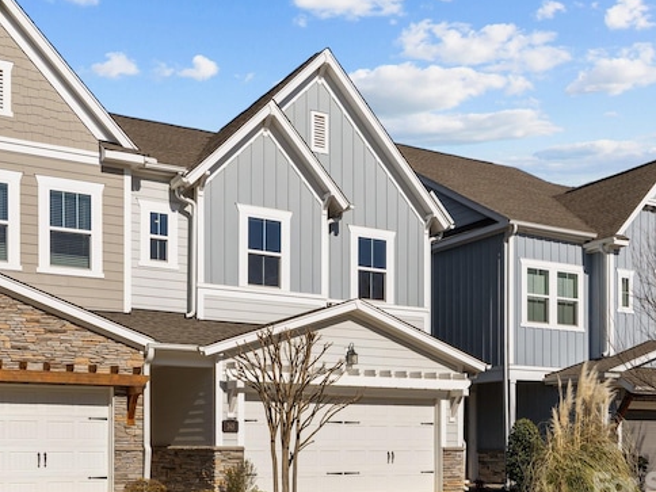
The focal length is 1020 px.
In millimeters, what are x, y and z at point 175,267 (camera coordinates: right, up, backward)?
(-3005, -427, -19951)

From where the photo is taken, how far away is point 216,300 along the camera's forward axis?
790 inches

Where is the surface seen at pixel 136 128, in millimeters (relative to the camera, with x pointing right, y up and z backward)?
(-4231, 2602, -22357)

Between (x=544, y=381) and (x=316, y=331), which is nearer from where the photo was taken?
(x=316, y=331)

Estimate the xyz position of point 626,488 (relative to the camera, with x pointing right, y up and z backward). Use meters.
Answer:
(5.31, -4.31, -18.15)

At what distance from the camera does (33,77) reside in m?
18.5

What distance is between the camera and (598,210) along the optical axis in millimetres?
26710

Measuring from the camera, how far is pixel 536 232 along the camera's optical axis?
2488 centimetres

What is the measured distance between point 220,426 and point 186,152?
6.12m

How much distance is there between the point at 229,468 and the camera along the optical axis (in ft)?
58.6

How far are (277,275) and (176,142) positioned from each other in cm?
368

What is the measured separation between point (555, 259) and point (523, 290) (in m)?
1.37

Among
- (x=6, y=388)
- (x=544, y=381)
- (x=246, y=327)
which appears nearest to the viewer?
(x=6, y=388)

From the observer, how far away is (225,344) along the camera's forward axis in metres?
17.9

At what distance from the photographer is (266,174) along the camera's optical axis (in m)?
21.1

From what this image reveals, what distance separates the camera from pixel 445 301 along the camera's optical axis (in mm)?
26655

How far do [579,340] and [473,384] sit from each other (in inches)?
115

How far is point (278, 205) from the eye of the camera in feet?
69.4

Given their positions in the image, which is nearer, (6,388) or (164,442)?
(6,388)

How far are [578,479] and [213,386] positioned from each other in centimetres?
670

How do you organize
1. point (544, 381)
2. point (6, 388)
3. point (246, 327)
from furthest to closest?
point (544, 381) > point (246, 327) > point (6, 388)

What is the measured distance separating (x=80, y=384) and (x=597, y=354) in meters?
14.0
